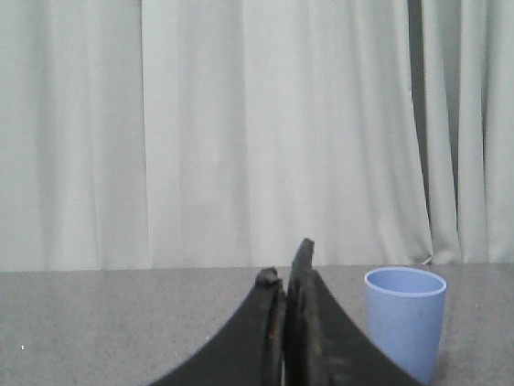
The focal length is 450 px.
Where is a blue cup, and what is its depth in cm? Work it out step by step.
Position in the image: (405, 294)
Endpoints: (368, 320), (440, 329)
Size in the image = √((440 − 368)² + (329 − 320)²) = 73 px
Real size ≈ 6.7 cm
Distance from the camera = focal length × real size ÷ size in the image = 450 × 6.7 ÷ 73 = 41.3 cm
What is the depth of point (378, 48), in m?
0.775
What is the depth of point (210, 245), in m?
0.822
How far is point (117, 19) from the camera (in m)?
0.754
